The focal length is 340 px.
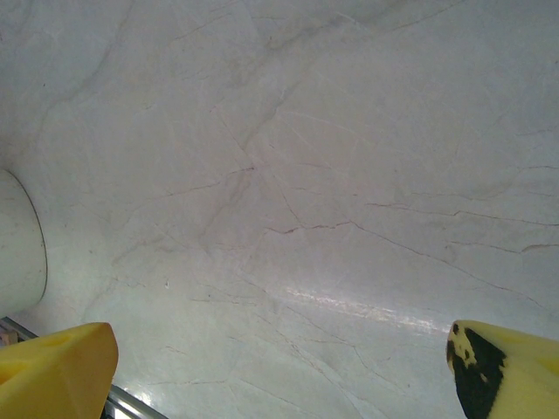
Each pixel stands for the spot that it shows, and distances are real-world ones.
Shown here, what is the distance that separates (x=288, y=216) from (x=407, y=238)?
81mm

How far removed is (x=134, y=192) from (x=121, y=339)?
18.6cm

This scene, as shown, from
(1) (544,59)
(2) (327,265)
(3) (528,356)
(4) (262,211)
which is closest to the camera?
(3) (528,356)

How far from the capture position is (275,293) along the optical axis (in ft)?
0.857

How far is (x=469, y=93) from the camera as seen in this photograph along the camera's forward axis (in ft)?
0.559

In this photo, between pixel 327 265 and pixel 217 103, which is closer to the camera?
pixel 327 265

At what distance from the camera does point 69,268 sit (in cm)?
44.7

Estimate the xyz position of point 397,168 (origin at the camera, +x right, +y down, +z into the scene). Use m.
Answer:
(0.070, -0.024, 0.196)

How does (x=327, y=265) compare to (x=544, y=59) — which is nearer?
(x=544, y=59)

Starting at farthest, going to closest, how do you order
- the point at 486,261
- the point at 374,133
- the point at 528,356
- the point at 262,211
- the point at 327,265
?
the point at 262,211, the point at 327,265, the point at 374,133, the point at 486,261, the point at 528,356

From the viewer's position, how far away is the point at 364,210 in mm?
211

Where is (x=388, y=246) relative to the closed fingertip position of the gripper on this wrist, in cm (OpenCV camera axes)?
(6.7, -1.3, 11.4)

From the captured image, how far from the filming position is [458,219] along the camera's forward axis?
0.601 ft

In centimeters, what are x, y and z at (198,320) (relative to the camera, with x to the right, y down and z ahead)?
(-7.1, 10.2, 31.8)

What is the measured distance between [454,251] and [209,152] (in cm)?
18.7

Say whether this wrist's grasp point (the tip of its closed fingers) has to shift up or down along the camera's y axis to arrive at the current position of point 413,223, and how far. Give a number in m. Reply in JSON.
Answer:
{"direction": "up", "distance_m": 0.028}

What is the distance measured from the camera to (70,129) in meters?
0.386

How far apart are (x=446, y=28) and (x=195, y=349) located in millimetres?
319

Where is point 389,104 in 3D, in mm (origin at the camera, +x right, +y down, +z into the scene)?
(64, -60, 192)

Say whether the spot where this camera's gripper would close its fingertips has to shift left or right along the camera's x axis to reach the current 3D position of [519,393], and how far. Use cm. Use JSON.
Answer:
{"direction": "right", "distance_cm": 4.7}

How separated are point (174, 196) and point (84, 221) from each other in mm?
169

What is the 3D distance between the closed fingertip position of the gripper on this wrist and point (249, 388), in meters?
0.237

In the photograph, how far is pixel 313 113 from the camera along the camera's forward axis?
0.219 meters

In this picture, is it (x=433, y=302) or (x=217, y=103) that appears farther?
(x=217, y=103)

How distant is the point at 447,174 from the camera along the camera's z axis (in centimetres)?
18.2

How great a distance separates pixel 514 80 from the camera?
0.523 feet

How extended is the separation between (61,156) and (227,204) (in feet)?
0.865
